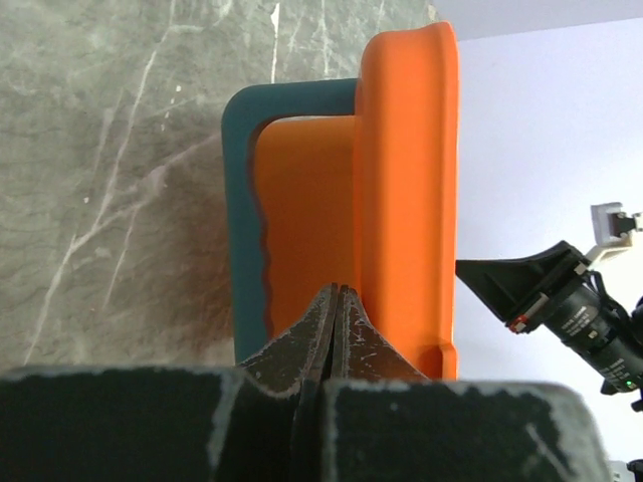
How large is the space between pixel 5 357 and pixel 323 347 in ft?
0.608

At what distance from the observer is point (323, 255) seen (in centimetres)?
19.2

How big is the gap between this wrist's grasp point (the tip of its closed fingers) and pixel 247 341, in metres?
0.079

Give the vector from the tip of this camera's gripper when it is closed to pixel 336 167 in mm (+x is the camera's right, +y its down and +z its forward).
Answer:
(0, -50, 38)

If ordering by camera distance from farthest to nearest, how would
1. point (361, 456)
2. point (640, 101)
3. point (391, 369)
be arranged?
point (640, 101) → point (391, 369) → point (361, 456)

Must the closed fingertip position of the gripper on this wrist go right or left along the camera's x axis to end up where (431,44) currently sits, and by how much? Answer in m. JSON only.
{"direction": "right", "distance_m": 0.028}

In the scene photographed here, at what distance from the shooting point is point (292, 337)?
0.095m

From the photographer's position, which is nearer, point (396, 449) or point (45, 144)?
point (396, 449)

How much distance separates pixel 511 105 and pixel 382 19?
0.433 metres

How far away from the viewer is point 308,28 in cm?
41.8

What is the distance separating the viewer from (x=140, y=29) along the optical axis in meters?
0.256

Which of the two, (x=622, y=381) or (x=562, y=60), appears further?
(x=562, y=60)

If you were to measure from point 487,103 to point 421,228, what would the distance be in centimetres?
87.9

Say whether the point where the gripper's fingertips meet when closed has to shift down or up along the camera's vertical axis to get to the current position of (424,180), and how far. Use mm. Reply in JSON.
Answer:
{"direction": "up", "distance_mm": 38}

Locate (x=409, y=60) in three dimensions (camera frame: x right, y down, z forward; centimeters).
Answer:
(2.8, -5.6, 13.3)

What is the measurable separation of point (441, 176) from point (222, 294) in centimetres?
23.1

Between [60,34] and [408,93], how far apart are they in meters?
0.182

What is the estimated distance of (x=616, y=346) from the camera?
1.249 ft

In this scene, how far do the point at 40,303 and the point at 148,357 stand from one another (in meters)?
0.075

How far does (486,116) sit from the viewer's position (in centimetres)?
90.1

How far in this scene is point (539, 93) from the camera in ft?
2.803

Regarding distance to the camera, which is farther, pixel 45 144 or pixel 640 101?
pixel 640 101

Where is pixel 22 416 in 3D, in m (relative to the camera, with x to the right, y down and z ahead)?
(-0.022, 0.013, 0.034)

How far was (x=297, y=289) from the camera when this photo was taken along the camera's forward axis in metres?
0.199

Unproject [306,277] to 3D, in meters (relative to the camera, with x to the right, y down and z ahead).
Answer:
(-0.006, 0.016, 0.196)

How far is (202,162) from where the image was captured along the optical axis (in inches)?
12.02

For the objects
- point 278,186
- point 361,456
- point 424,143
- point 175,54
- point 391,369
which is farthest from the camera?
point 175,54
